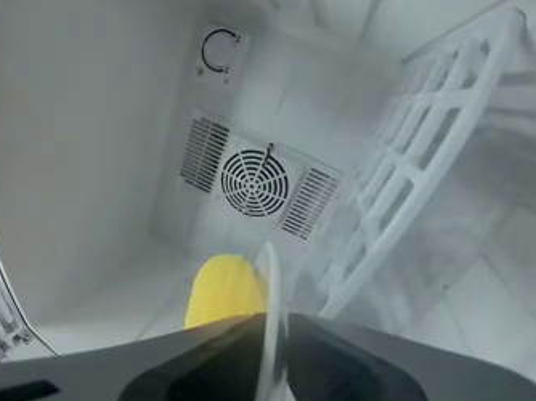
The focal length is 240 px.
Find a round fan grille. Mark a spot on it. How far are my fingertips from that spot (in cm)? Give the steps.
Where the fingertips would meet: at (262, 308), depth: about 10.7 cm
Round fan grille: at (255, 182), depth: about 27.4 cm
Ahead = object depth - fingertip depth = 27.4 - 10.7 = 16.7 cm
Right of the fingertips: about -1.7 cm
Down from the fingertips: about -6.7 cm
Straight-line distance = sqrt(ahead^2 + right^2 + down^2) = sqrt(16.7^2 + (-1.7)^2 + (-6.7)^2) = 18.1 cm
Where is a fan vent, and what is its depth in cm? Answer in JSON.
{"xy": [206, 145], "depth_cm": 27.5}
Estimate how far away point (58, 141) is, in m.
0.151
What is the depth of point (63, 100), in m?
0.139
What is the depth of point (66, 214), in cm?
18.7
